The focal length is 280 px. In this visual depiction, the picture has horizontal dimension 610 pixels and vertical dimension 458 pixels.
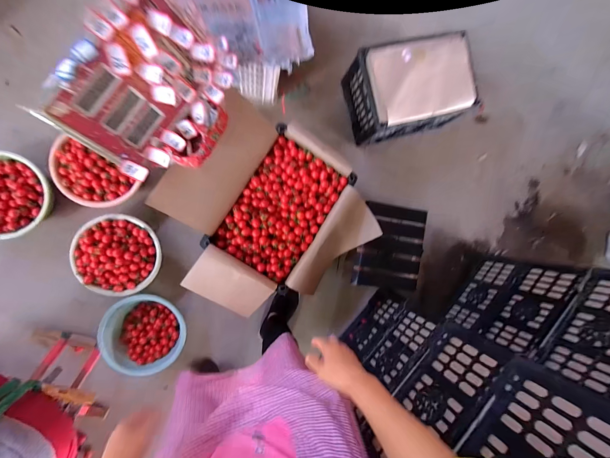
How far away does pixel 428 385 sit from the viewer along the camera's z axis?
68.4cm

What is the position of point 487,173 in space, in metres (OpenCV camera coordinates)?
(0.817, -0.251, 1.262)

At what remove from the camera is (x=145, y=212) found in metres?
0.967

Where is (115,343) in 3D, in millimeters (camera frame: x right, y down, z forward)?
(-639, 387, 948)

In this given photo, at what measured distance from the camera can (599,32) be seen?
1130mm

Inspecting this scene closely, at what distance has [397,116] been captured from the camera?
0.934m

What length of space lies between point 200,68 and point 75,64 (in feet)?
0.541

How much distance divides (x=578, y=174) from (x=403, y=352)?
130.5 cm

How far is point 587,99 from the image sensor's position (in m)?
1.258

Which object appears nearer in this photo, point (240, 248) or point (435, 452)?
point (435, 452)

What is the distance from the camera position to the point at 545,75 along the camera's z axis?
1.227m

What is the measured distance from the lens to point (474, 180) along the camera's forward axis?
1.253 metres

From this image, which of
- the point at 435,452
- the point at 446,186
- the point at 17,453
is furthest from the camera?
the point at 446,186

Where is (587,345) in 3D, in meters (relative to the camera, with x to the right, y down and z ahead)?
(0.732, 0.302, 0.730)

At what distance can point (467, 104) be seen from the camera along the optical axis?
983mm

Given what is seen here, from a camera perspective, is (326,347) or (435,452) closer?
(435,452)

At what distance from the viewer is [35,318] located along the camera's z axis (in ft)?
3.347

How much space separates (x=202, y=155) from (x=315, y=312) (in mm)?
797

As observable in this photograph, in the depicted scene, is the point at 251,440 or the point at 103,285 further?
the point at 103,285

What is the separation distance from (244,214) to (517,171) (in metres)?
1.230

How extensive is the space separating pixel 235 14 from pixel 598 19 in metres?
1.413

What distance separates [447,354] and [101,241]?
1045 mm

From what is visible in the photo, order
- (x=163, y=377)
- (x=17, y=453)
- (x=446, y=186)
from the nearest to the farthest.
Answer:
(x=17, y=453)
(x=163, y=377)
(x=446, y=186)
